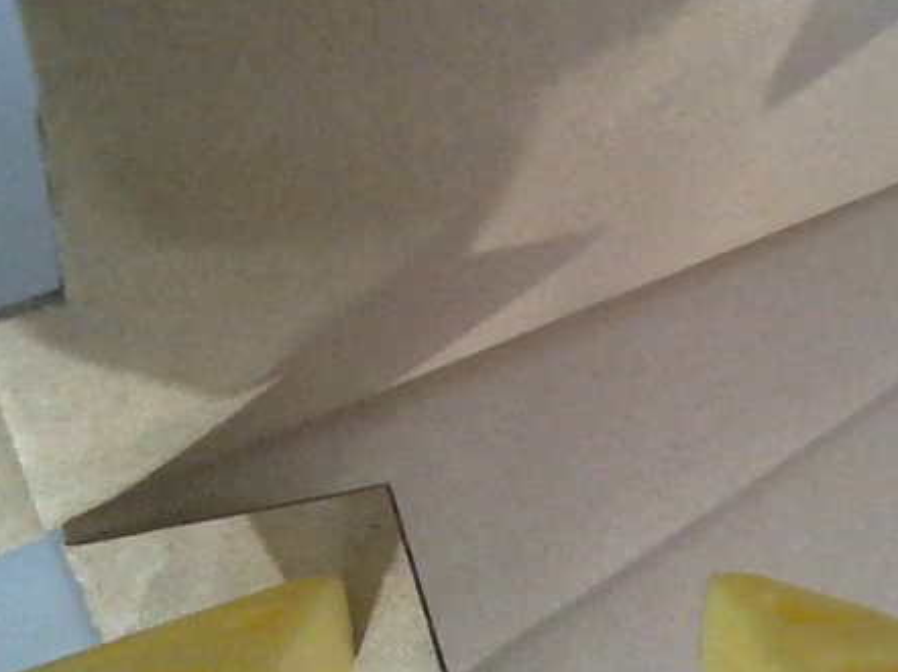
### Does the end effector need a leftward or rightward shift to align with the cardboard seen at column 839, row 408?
right

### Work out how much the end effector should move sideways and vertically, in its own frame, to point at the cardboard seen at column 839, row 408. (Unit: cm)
right by 8.0 centimeters, down by 3.6 centimeters

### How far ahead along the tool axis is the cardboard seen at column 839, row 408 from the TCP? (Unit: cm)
10.2 centimeters

